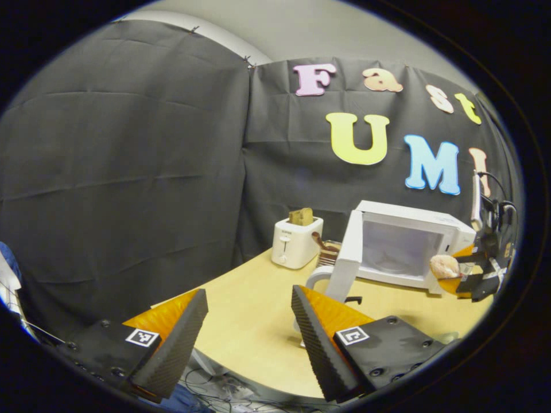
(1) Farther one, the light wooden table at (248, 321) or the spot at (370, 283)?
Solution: spot at (370, 283)
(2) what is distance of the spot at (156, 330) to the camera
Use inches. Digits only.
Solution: 2.4
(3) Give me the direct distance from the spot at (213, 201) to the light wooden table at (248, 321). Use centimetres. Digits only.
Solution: 70.1
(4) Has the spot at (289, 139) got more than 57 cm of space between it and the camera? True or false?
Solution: true
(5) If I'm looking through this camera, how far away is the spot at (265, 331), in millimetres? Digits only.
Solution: 320
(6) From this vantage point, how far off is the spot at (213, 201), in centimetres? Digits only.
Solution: 90.2
